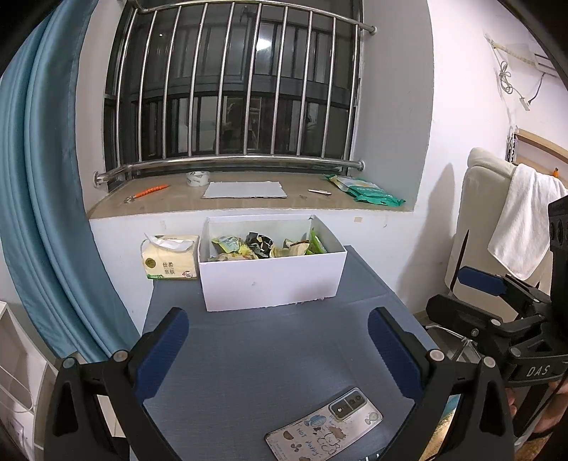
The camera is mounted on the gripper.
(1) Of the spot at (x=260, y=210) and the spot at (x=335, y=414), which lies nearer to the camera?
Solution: spot at (x=335, y=414)
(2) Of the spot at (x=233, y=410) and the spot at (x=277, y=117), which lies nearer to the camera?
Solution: spot at (x=233, y=410)
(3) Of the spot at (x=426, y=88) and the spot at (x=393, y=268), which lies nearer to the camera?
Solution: spot at (x=426, y=88)
